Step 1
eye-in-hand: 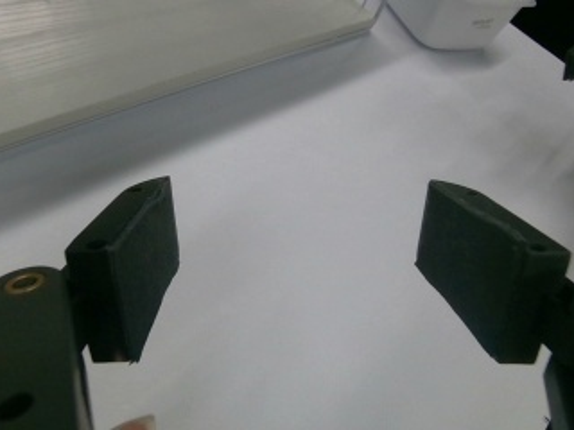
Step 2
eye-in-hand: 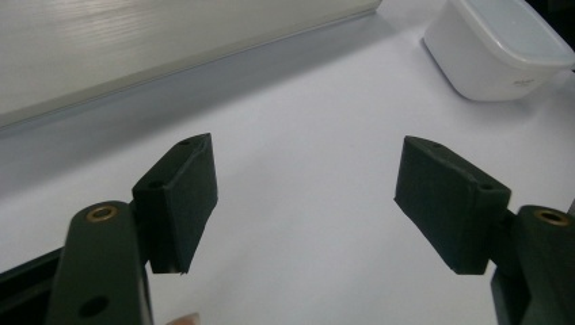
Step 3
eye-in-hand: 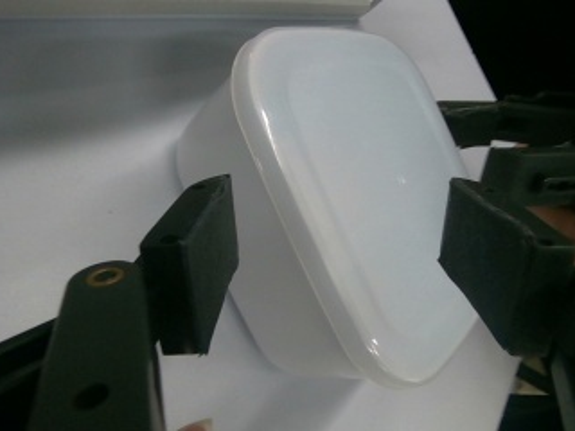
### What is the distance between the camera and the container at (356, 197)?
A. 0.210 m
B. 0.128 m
B

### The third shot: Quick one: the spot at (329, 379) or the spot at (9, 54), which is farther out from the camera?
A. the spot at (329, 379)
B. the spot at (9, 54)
A

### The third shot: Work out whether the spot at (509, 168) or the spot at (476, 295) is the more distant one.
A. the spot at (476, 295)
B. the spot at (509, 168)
B

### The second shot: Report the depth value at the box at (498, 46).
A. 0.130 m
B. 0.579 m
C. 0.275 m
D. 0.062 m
C

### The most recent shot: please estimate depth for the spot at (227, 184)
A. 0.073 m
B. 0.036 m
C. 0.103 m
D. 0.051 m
C

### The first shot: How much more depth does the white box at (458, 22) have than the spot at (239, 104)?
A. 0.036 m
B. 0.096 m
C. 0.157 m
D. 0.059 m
B

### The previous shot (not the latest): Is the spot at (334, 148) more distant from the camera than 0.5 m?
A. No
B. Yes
A

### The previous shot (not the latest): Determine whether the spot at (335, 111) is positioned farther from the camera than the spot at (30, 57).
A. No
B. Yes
B

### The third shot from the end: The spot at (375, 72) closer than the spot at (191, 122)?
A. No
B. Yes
A

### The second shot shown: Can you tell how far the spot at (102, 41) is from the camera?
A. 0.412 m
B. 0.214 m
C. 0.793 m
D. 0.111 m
B

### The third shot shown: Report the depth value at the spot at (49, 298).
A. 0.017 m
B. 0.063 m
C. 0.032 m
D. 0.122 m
D

